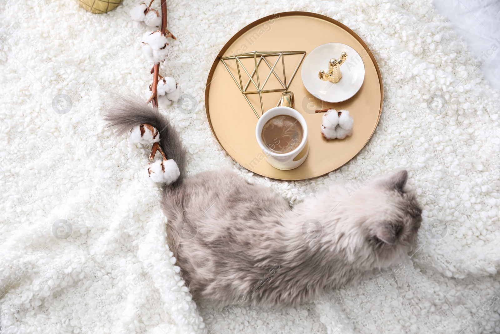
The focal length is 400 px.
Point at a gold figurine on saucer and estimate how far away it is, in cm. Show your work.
Position in the image: (333, 69)
Opposite edges: (325, 80), (345, 52)
Size in pixels = sqrt((345 - 325)^2 + (80 - 52)^2) = 34 px
Actual size ≈ 5.8 cm
Distance = focal length * actual size / size in pixels = 400 * 5.8 / 34 = 68.2 cm
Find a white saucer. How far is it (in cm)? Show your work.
Position in the image: (346, 69)
Opposite edges: (302, 70), (364, 74)
Size in pixels = sqrt((364 - 302)^2 + (74 - 70)^2) = 62 px
Actual size ≈ 10.8 cm
Distance = focal length * actual size / size in pixels = 400 * 10.8 / 62 = 69.7 cm
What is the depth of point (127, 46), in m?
0.766
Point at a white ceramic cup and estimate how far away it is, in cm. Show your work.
Position in the image: (293, 155)
Opposite edges: (283, 93), (287, 170)
Size in pixels = sqrt((287 - 283)^2 + (170 - 93)^2) = 77 px
Actual size ≈ 12.3 cm
Distance = focal length * actual size / size in pixels = 400 * 12.3 / 77 = 63.9 cm
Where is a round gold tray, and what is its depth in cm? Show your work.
Position in the image: (245, 120)
Opposite edges: (205, 92), (382, 95)
Size in pixels = sqrt((382 - 205)^2 + (95 - 92)^2) = 177 px
Actual size ≈ 31.2 cm
Distance = focal length * actual size / size in pixels = 400 * 31.2 / 177 = 70.5 cm
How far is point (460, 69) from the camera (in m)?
0.714
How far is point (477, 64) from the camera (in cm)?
72.6
